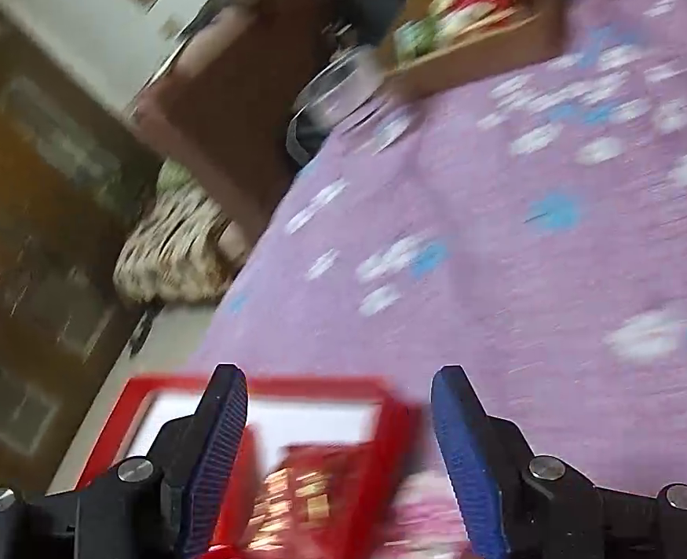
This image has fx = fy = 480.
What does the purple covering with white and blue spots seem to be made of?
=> Woven fabric.
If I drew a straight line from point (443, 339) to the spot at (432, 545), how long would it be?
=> 111mm
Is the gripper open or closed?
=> It is open.
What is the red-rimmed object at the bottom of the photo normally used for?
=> It is normally used for holding or carrying items.
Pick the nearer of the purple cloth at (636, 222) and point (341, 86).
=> The purple cloth at (636, 222)
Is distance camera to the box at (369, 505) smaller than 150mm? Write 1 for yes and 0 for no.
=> 0
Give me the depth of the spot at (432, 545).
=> 155mm
